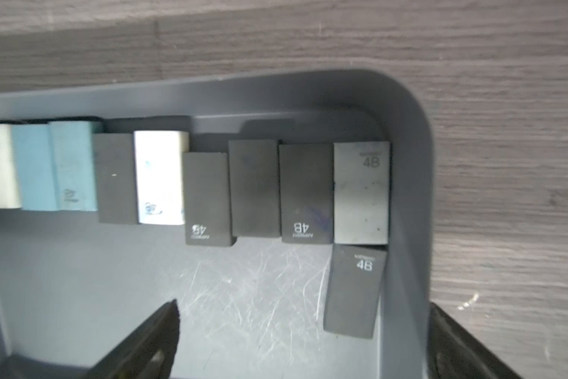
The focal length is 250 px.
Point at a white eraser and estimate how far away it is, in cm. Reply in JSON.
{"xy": [161, 146], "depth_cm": 12.3}
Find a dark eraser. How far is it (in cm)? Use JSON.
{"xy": [305, 160], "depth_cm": 11.5}
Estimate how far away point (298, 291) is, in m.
0.135
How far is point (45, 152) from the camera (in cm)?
13.4
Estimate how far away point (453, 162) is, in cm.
11.6
